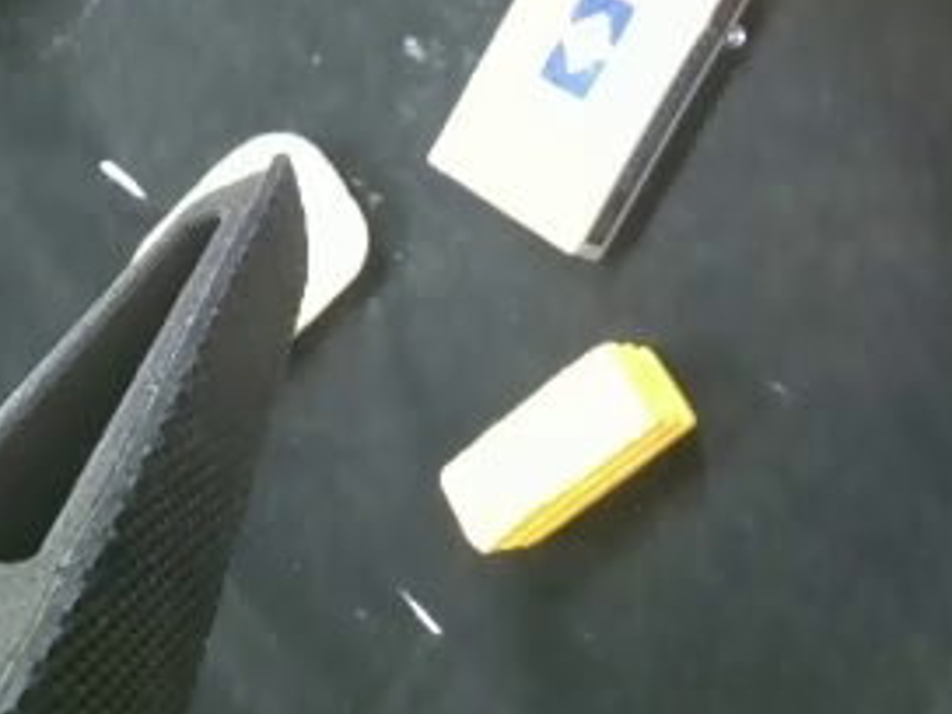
The yellow block is roughly 0.034 metres across.
The length of the yellow block is about 0.072 metres.
